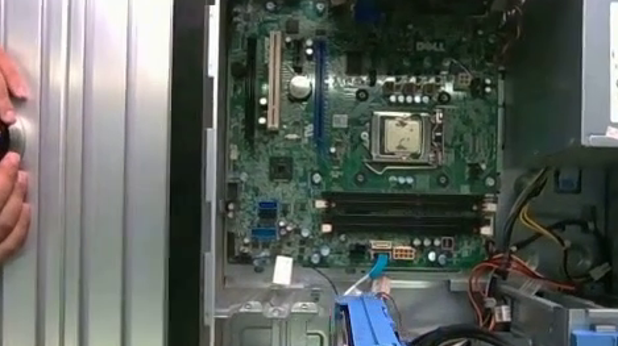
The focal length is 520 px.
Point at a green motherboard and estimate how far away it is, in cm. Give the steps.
Location: (364, 126)
Edges: (358, 266), (366, 21)
Span in pixels = √((366 − 358)² + (266 − 21)²) = 245 px
Physical span ≈ 22.2 cm
Depth = focal length × physical span ÷ span in pixels = 520 × 22.2 ÷ 245 = 47.1 cm
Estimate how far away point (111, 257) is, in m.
0.485
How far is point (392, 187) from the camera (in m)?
0.474
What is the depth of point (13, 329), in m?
0.482
